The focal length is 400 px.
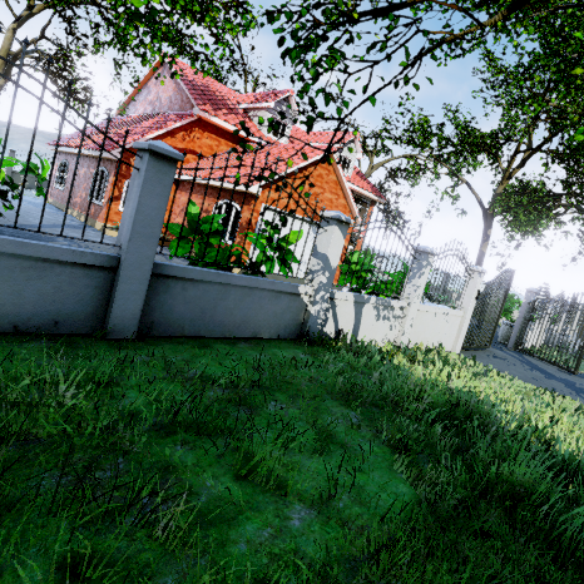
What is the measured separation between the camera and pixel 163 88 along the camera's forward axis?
70.9ft

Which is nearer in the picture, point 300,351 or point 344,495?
point 344,495

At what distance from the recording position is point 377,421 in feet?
14.5

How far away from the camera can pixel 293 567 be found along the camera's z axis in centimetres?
220

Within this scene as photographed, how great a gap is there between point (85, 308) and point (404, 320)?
22.4 ft

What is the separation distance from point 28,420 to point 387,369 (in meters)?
4.91

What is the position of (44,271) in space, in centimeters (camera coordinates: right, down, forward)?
(-254, -22, 421)

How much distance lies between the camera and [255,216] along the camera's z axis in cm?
1507

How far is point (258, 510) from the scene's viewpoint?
2557mm

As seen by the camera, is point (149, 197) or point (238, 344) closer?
point (149, 197)

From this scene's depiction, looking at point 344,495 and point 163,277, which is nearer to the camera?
point 344,495

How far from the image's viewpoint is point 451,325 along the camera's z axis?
1130 centimetres

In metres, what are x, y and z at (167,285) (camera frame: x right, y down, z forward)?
(-1.58, -0.10, 5.16)

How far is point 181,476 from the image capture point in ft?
8.80

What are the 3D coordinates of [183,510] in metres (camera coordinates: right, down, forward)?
(-0.62, 1.26, 2.39)

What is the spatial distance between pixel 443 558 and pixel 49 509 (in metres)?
2.30

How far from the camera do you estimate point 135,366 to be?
4.16 m

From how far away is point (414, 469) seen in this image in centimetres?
333

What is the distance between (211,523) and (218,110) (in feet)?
65.3

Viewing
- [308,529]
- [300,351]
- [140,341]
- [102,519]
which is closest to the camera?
[102,519]

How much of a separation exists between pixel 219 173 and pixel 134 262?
1266 centimetres

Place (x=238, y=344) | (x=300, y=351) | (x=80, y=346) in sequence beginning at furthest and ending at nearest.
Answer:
(x=300, y=351), (x=238, y=344), (x=80, y=346)

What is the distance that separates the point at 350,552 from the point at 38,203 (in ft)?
82.0
